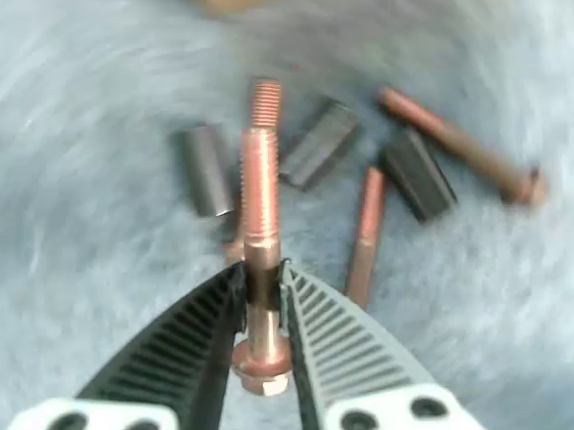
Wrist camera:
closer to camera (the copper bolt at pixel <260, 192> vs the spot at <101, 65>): the copper bolt at pixel <260, 192>
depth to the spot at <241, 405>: 0.19 m
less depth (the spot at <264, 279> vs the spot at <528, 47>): the spot at <264, 279>
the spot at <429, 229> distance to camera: 0.19 m
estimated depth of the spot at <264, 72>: 0.18 m
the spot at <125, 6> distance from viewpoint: 0.17 m
